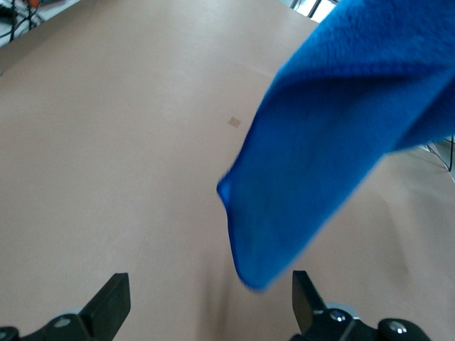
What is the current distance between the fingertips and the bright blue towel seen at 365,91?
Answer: My estimate: 0.142 m.
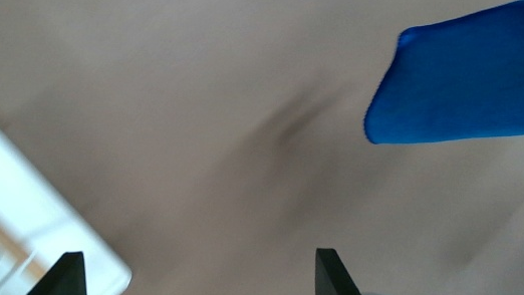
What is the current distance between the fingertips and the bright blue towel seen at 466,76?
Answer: My estimate: 0.255 m.
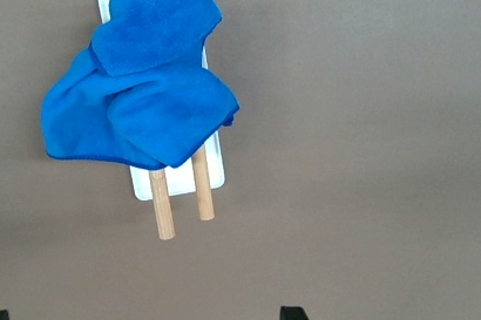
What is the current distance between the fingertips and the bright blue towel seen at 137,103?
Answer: My estimate: 0.233 m.
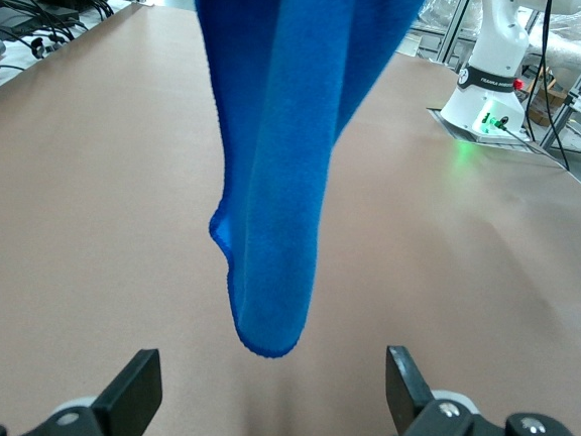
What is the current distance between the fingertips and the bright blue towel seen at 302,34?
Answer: My estimate: 0.129 m.
